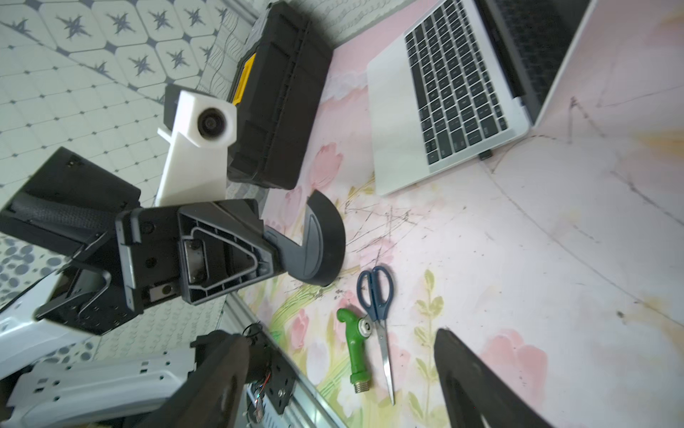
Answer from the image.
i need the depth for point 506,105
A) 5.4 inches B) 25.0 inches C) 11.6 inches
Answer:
C)
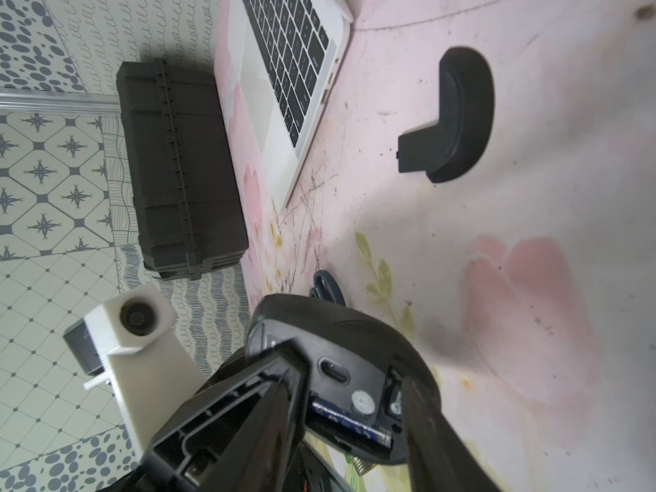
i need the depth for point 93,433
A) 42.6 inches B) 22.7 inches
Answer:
B)
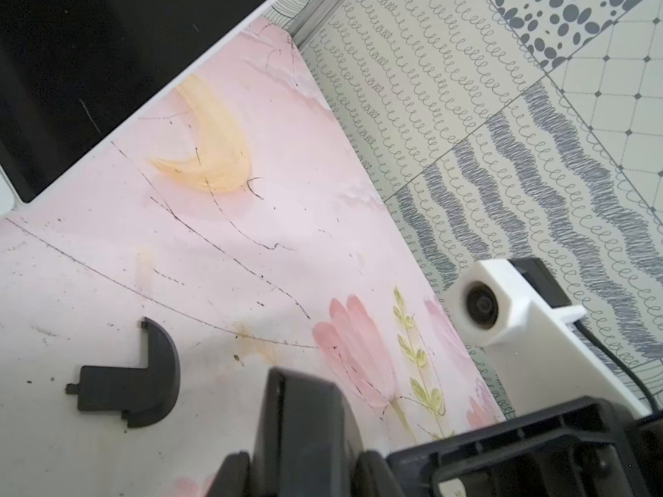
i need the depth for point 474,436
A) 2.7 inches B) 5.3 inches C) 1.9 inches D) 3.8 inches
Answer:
B)
